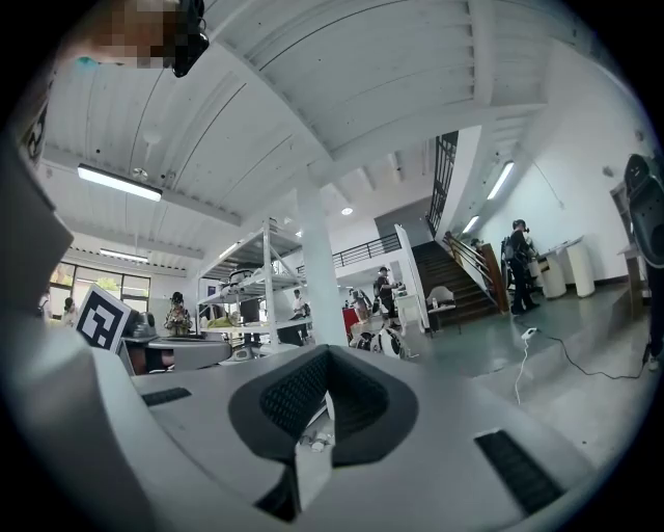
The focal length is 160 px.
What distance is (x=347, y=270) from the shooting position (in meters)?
6.937

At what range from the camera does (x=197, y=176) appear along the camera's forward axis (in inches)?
54.79

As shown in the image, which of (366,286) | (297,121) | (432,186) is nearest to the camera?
(297,121)

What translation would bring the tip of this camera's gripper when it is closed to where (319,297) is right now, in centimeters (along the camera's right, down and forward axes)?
(-10.1, 23.6, 125.6)

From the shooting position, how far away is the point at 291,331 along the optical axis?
2.132 meters

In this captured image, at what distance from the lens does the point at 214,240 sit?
277.8cm

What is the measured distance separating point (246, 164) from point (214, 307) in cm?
459.3

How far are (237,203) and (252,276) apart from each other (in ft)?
4.981

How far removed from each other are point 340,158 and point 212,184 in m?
1.640

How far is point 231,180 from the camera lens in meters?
1.637

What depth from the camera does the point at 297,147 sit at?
1449 mm

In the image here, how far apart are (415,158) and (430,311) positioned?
17.226 feet

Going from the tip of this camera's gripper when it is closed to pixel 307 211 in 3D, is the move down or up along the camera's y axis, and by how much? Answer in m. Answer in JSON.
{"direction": "up", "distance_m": 0.622}

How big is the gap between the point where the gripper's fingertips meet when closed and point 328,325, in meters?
1.282

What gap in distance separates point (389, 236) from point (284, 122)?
5738 millimetres

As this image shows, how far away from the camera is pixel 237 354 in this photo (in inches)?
55.22

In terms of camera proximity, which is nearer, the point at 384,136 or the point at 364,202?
the point at 384,136

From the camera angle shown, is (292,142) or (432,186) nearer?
(292,142)

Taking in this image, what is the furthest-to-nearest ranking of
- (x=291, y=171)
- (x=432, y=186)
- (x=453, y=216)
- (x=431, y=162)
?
1. (x=432, y=186)
2. (x=431, y=162)
3. (x=453, y=216)
4. (x=291, y=171)

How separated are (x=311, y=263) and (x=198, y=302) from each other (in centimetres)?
191.6

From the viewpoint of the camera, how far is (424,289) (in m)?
2.657

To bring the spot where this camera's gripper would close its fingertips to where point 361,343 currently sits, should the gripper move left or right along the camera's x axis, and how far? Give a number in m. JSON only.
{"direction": "right", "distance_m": 0.315}

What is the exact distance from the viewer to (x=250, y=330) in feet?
3.736

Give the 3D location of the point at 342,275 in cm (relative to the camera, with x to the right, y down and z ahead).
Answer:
(52.3, 48.8, 699.3)

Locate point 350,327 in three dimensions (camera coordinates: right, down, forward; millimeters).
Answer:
(415, 1380, 3289)

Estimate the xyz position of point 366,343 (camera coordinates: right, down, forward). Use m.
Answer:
(0.367, 0.811, 1.500)

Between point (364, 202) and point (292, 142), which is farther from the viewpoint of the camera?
point (364, 202)
